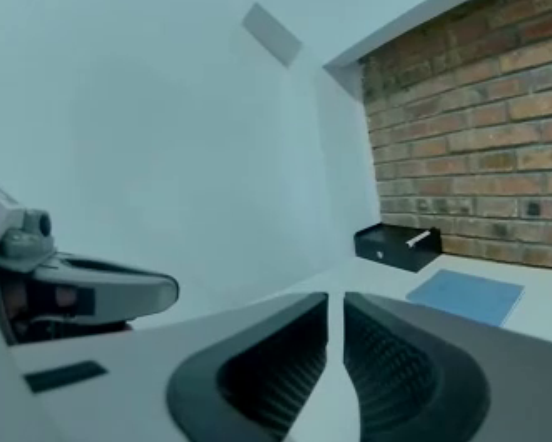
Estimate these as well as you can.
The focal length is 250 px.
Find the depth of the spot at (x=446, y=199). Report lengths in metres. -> 0.603 metres
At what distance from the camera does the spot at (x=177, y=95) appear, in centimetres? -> 70.5 centimetres
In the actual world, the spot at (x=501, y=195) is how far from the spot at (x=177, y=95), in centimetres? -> 94.2 centimetres
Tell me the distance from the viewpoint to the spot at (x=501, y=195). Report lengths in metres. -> 0.456 metres
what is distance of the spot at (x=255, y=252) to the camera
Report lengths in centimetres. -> 84.8 centimetres
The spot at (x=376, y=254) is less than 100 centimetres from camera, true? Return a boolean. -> true
